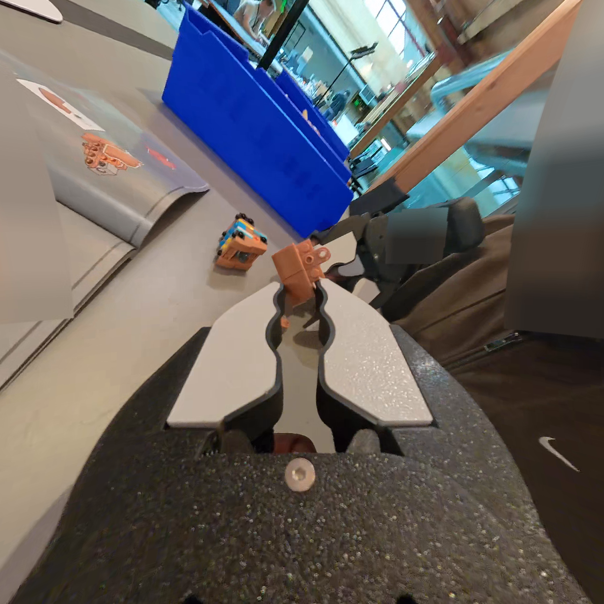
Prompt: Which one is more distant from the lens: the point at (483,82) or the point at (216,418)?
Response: The point at (483,82)

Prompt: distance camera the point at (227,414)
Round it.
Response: About 6 cm

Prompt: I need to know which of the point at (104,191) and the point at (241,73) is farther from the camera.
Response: The point at (241,73)

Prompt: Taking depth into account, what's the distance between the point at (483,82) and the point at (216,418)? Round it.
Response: About 214 cm

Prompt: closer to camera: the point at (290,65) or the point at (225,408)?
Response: The point at (225,408)

